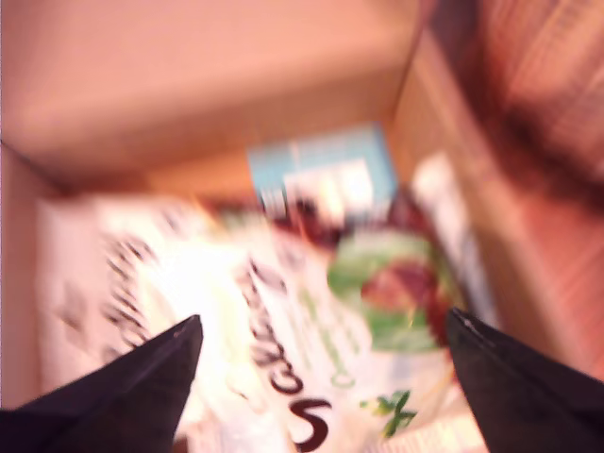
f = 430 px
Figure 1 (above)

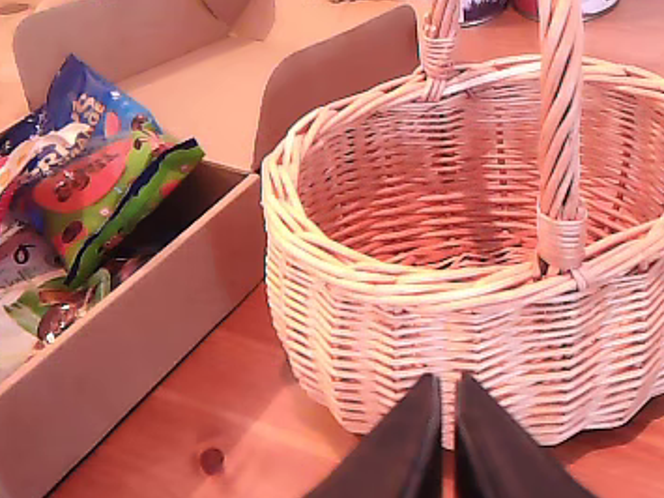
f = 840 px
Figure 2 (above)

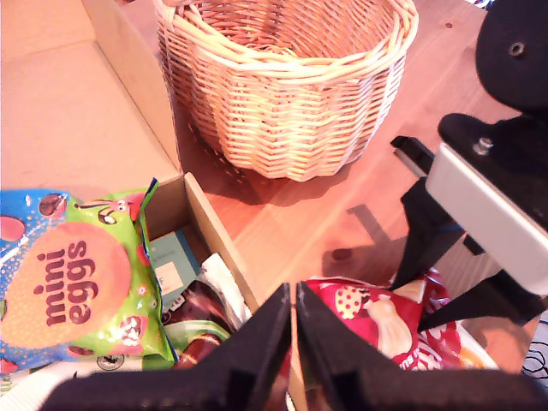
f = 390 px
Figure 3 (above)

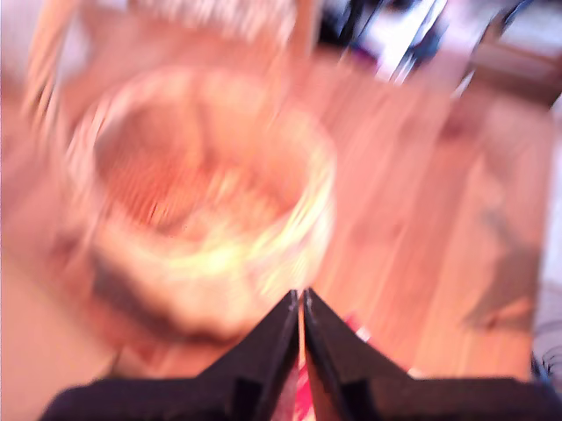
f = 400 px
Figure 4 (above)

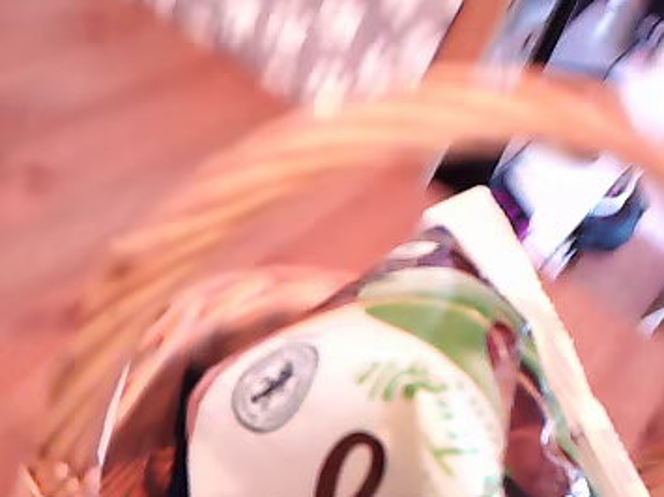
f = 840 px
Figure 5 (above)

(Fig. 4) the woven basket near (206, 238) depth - 37.6 cm
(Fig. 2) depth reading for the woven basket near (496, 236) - 48.9 cm
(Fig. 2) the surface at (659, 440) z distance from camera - 37.9 cm
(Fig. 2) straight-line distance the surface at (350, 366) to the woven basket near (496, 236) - 17.0 cm
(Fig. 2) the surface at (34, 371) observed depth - 39.5 cm
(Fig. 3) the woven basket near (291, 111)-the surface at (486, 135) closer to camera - The surface at (486, 135)
